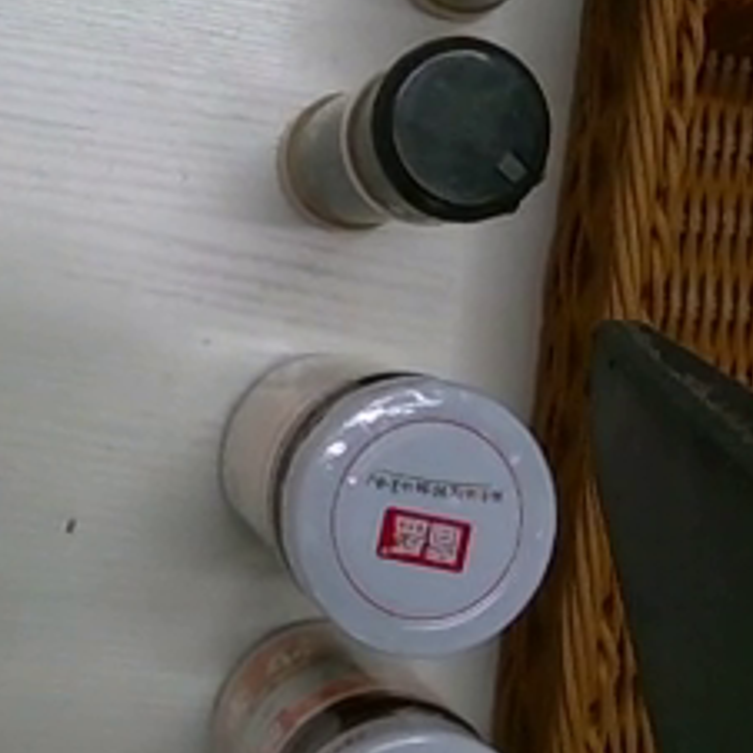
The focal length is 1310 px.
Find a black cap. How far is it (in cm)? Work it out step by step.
Position in the image: (458, 104)
Opposite edges: (463, 38), (463, 221)
Size in pixels = 221 - 38 = 183 px
Real size ~ 4.0 cm
Depth = focal length * real size / size in pixels = 1310 * 4.0 / 183 = 28.6 cm
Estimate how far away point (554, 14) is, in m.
0.40
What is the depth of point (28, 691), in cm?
36.0
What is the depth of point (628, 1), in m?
0.36
